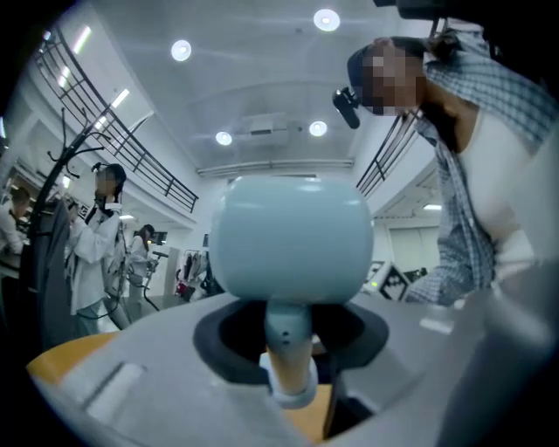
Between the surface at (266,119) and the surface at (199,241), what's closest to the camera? surface at (266,119)
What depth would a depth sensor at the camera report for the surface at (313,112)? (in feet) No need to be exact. 10
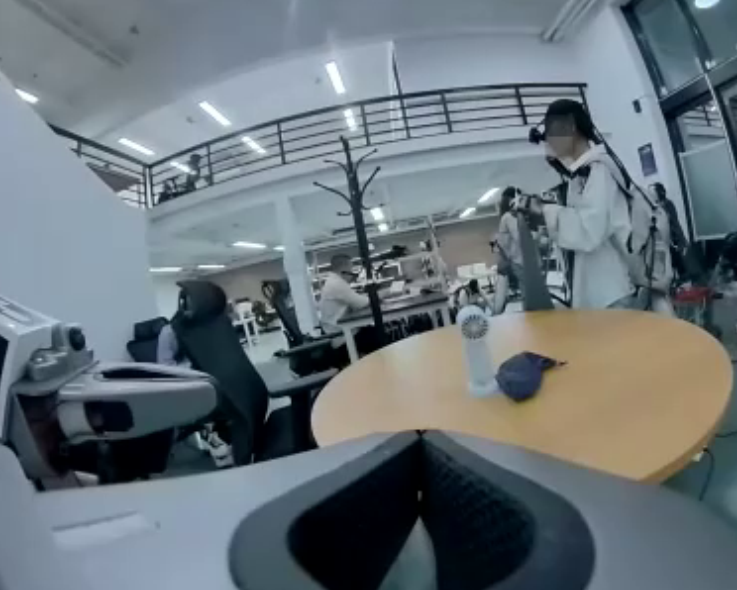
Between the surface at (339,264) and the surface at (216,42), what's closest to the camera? surface at (339,264)
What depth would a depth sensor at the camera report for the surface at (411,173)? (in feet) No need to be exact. 12
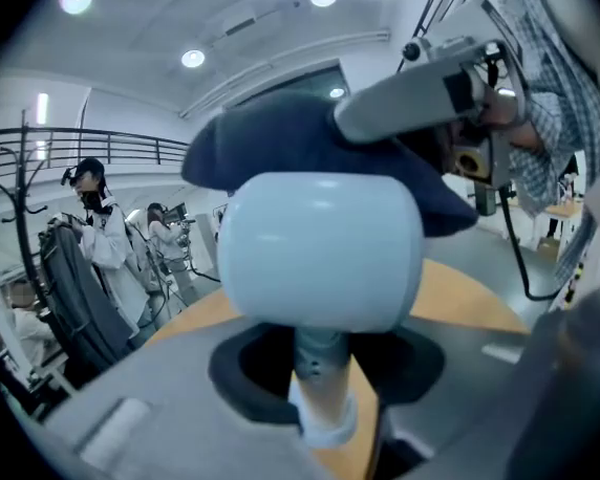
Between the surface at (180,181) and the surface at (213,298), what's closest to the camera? surface at (213,298)
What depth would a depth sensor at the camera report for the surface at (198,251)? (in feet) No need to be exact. 14
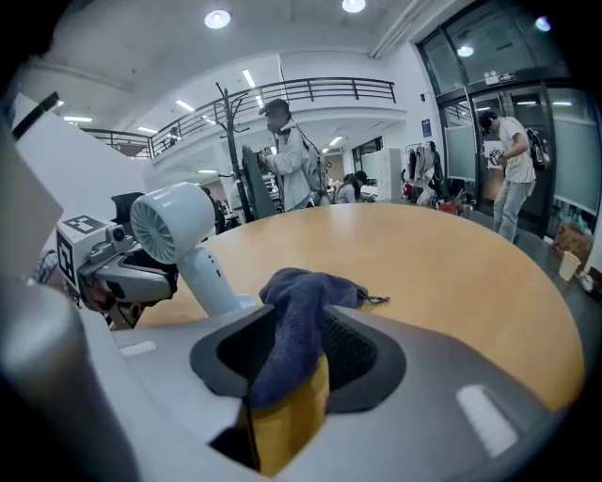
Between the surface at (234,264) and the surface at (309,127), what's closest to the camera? surface at (234,264)
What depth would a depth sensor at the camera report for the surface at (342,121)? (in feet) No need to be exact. 10
